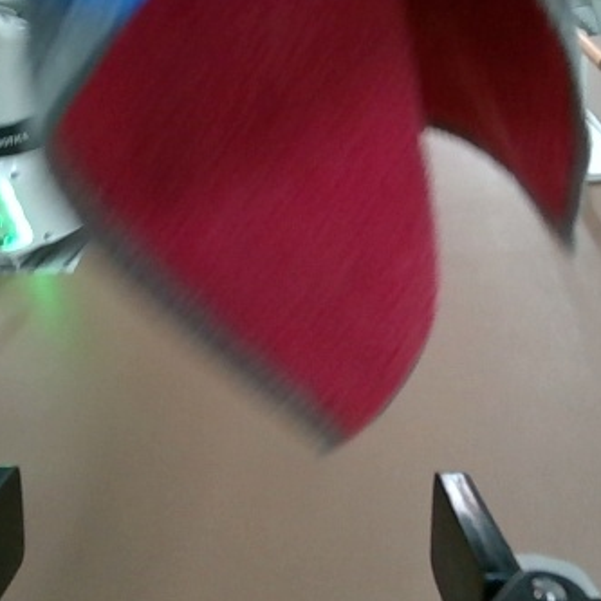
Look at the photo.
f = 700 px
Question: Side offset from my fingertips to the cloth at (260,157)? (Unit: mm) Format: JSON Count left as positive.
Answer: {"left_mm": -7}

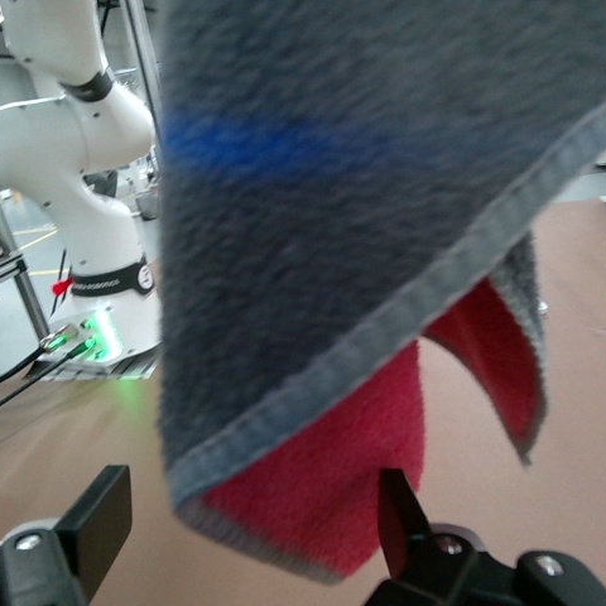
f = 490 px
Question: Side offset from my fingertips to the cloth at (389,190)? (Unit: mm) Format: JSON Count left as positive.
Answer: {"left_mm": -26}

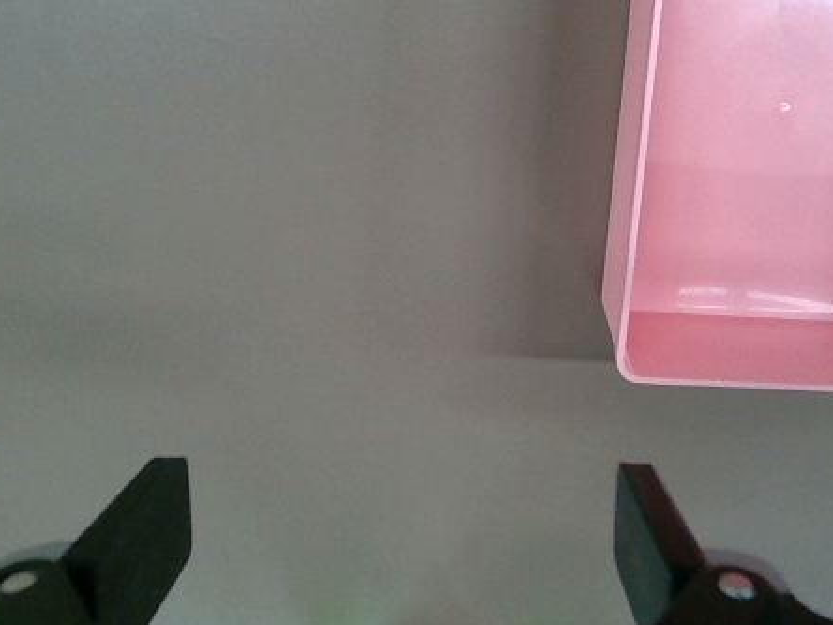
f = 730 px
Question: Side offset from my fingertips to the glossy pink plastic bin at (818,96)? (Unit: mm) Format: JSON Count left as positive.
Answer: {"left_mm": -263}

